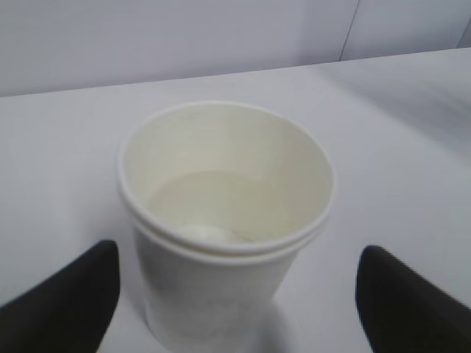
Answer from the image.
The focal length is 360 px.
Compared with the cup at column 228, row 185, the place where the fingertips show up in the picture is lower.
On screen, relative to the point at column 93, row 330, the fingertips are higher.
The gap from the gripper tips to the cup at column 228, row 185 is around 4.8 centimetres.
